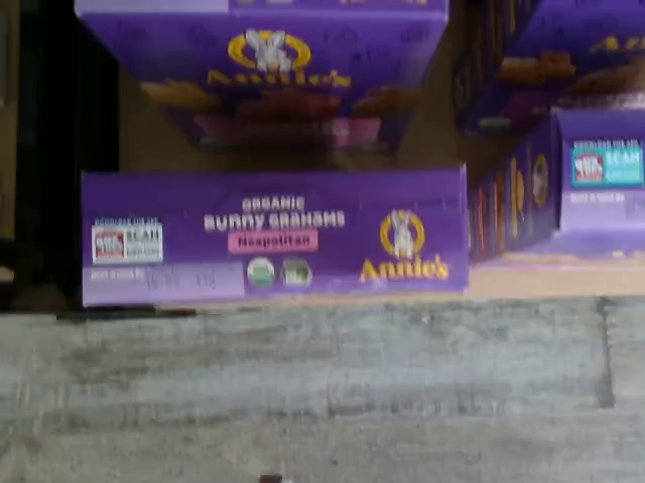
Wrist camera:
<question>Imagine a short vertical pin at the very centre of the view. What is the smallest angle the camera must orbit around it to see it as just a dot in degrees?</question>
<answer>9°</answer>
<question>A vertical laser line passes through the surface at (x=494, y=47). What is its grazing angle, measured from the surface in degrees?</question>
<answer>2°</answer>
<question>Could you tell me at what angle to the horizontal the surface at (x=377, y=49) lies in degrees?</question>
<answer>87°</answer>
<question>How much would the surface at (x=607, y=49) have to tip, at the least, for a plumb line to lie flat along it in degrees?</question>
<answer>2°</answer>
